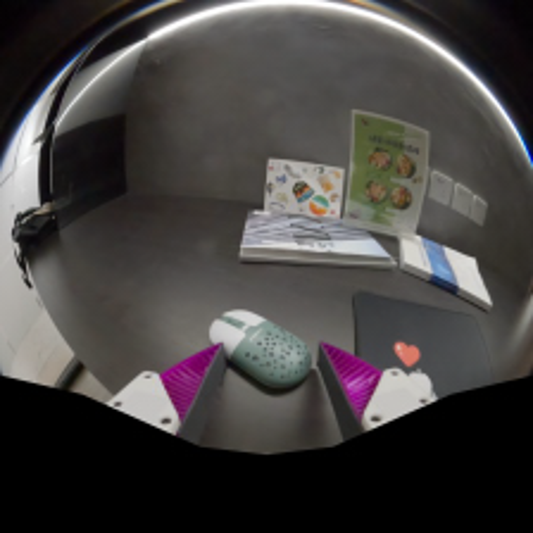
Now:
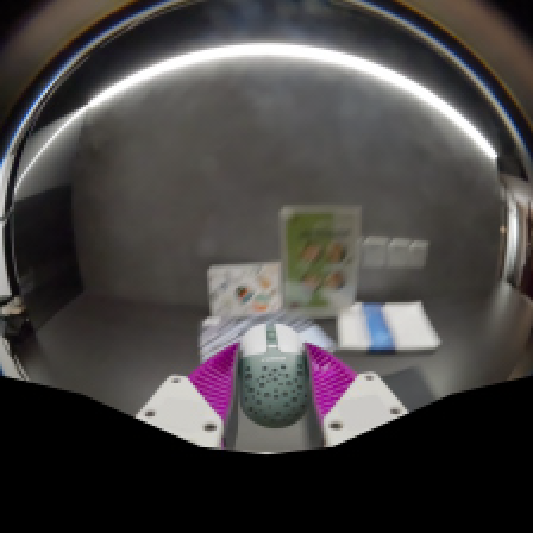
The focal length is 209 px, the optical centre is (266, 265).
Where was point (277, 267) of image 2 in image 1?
[340, 173]
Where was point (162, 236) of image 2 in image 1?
[222, 130]
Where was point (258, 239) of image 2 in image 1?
[324, 139]
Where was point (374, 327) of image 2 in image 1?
[435, 260]
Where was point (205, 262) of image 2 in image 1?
[264, 156]
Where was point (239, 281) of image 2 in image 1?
[298, 178]
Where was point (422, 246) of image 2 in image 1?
[483, 203]
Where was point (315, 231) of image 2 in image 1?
[385, 139]
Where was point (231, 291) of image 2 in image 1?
[289, 186]
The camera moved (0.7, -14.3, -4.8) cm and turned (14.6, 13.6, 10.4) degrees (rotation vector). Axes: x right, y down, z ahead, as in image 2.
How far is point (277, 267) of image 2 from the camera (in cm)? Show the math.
In image 1: (340, 173)
Lens distortion: too large to triangulate
Depth ~ 63.3 cm
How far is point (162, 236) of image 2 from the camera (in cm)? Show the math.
In image 1: (222, 130)
Lens distortion: too large to triangulate
Depth ~ 61.6 cm
